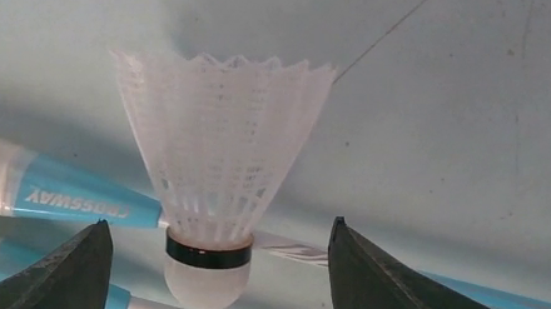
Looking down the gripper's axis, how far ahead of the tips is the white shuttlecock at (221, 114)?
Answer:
19 millimeters
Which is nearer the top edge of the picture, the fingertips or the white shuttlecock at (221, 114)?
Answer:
The white shuttlecock at (221, 114)
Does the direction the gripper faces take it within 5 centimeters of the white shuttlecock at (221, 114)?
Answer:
Yes
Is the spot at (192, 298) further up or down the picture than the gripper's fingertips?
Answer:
Down
